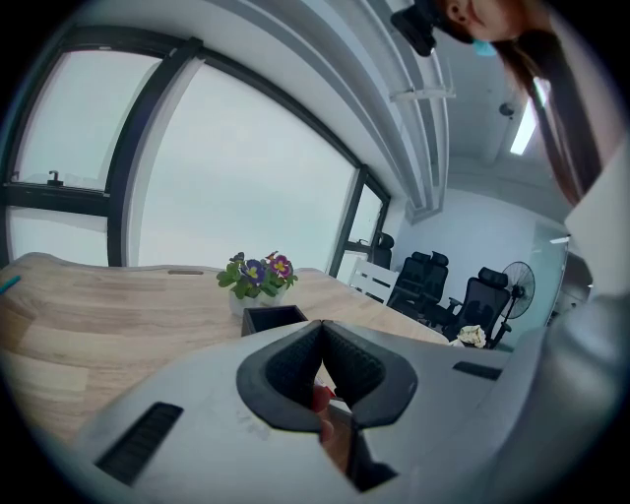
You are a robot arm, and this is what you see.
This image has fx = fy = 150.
> How far is the pen holder near <273, 318> away from the point at <336, 123>?
A. 650 mm
B. 337 mm
C. 1253 mm
D. 2418 mm
C
> Tell me the distance between the point at <398, 161> and the point at <255, 292>.
A. 1868 mm
B. 982 mm
C. 516 mm
A
> Estimate how far from the lens the point at <336, 123> is.
A. 890 mm
B. 1689 mm
A
> From where the camera sits, does the point at <398, 161> lie nearer than the pen holder near <273, 318>?
A. Yes
B. No
B
> Checking: how far is the point at <255, 292> from my camera right now?
A. 284 mm
B. 90 mm
C. 505 mm
D. 160 mm
A
